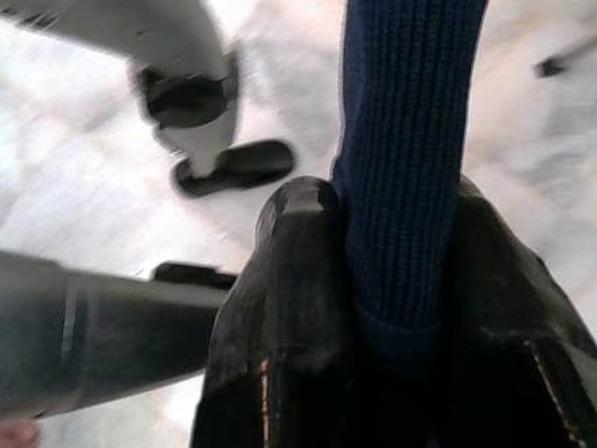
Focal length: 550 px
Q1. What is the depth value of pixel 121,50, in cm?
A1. I'd say 41.5 cm.

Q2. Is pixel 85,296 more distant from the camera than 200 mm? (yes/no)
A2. Yes

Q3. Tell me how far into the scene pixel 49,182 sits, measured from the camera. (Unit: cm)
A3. Roughly 89.5 cm from the viewpoint.

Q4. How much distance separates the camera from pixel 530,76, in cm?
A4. Close to 78.9 cm.

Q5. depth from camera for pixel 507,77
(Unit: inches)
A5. 31.2 in or so.

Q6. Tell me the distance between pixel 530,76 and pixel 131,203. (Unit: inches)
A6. Straight line: 25.2 in.

